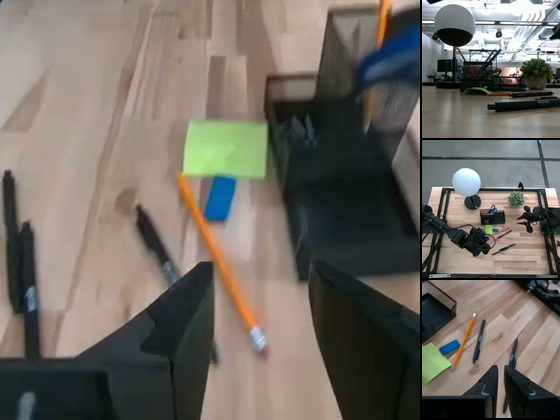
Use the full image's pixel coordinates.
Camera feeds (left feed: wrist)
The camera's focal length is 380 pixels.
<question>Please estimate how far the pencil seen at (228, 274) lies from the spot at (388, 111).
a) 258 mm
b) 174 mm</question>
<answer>b</answer>
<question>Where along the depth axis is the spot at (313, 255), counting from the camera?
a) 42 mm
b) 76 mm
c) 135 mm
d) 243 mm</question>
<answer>d</answer>
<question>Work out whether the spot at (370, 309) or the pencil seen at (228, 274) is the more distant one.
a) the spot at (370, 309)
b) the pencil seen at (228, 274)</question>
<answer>b</answer>
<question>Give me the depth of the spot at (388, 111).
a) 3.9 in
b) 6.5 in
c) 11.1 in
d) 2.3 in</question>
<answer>c</answer>
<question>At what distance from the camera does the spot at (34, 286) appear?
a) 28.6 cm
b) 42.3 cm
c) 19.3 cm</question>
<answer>a</answer>
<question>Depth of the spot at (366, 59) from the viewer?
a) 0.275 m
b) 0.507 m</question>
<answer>a</answer>
